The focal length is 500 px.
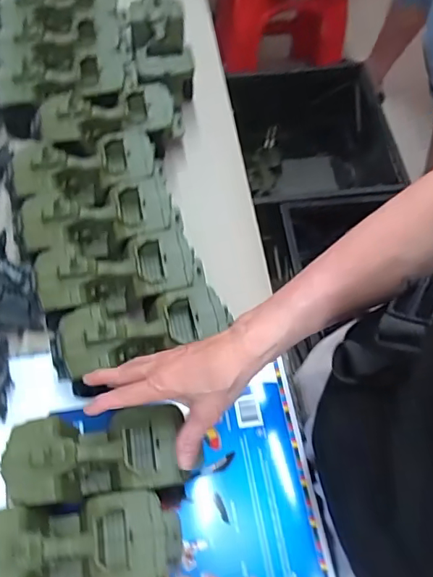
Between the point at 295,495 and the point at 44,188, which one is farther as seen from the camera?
the point at 295,495

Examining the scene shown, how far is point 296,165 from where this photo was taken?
1.606 metres

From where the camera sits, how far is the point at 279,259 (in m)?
1.281

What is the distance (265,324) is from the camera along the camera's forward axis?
404mm

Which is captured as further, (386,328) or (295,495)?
(295,495)

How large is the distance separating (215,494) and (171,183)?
0.886 metres

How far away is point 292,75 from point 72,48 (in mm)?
759

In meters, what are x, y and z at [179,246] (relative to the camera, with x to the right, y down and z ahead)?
(-0.042, -0.043, 0.565)

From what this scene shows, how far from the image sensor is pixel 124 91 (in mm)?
694

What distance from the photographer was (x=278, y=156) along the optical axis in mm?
1580

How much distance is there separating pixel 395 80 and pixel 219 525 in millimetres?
1634

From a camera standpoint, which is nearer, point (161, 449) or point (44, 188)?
point (161, 449)

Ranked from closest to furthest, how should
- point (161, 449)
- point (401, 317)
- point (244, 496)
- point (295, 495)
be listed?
1. point (401, 317)
2. point (161, 449)
3. point (244, 496)
4. point (295, 495)

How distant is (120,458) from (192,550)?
121 millimetres

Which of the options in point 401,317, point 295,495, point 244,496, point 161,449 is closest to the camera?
point 401,317

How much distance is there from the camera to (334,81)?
1426 mm

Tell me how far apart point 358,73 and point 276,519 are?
1.253 m

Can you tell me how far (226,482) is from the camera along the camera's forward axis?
1.656ft

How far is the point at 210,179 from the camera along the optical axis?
50.20 inches

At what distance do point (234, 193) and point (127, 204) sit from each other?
0.744m

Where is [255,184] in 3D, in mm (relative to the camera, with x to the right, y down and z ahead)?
(110, -291, 1518)

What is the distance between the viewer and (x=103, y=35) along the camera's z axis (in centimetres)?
75.1

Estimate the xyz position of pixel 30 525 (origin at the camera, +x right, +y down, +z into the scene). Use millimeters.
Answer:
(-163, 208, 410)
